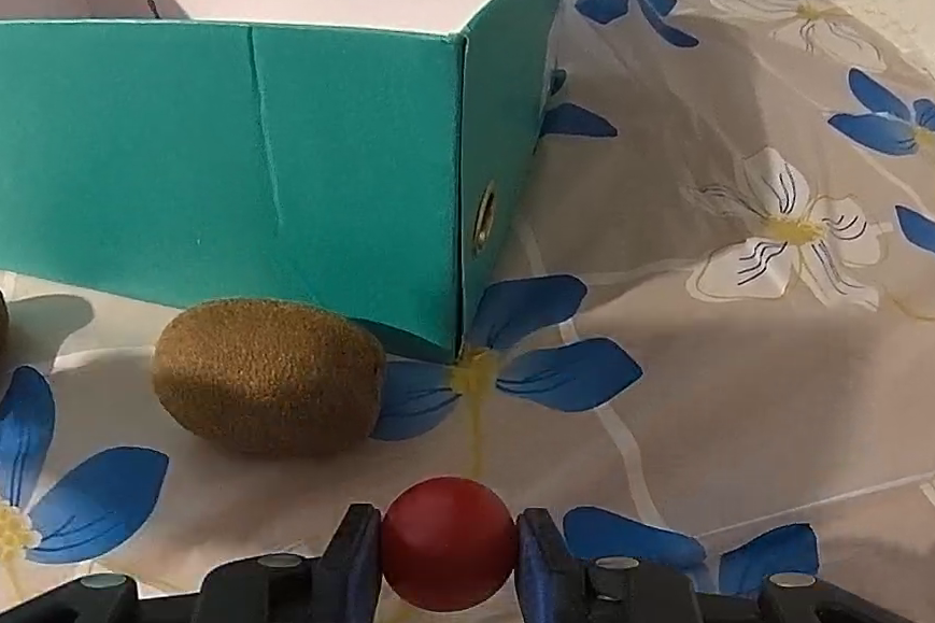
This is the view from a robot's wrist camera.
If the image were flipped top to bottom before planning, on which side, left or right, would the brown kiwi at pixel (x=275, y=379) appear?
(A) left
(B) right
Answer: (A)
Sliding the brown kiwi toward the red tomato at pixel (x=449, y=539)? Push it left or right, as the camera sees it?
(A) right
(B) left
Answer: (A)
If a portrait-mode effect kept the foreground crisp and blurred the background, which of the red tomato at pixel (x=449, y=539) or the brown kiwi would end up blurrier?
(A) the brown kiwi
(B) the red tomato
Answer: (A)
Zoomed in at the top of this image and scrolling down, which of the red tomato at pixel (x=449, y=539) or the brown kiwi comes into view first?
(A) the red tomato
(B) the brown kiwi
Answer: (B)
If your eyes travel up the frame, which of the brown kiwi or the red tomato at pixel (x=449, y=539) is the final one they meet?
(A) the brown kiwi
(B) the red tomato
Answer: (A)
